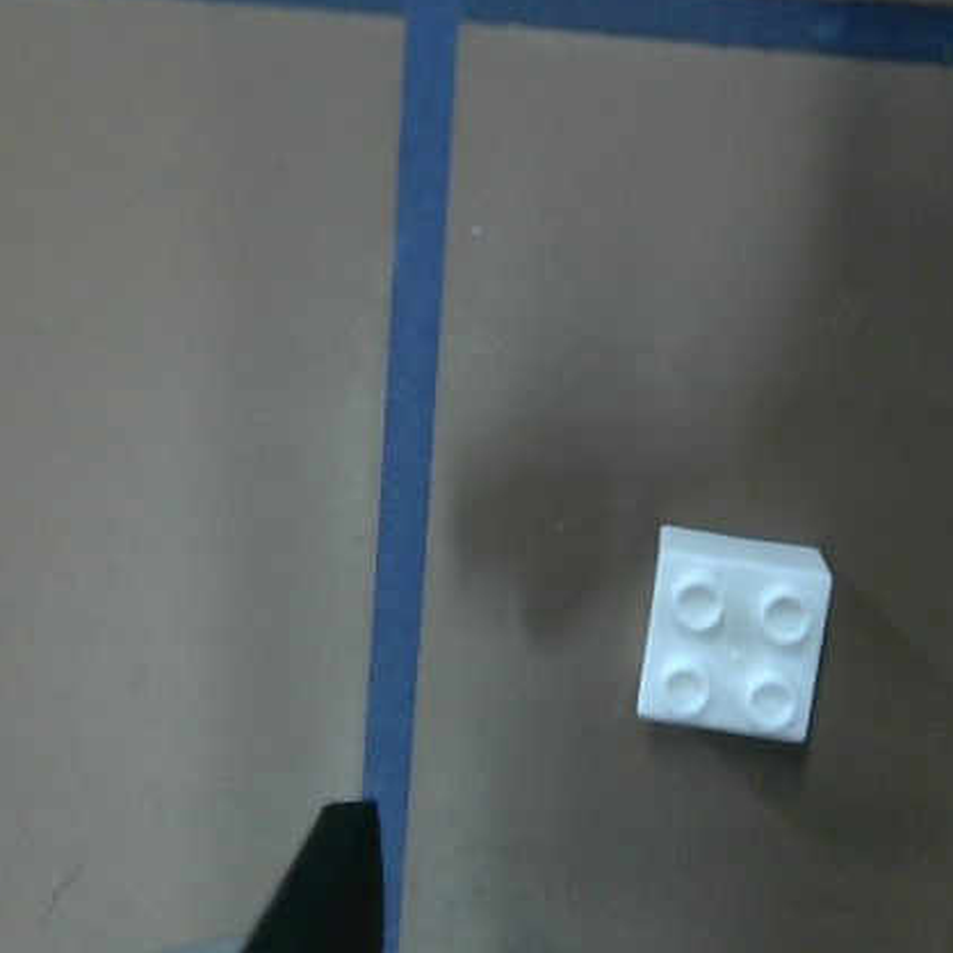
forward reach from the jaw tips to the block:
3.4 centimeters
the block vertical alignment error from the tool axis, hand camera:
1.9 centimeters up
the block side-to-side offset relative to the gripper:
0.8 centimeters right
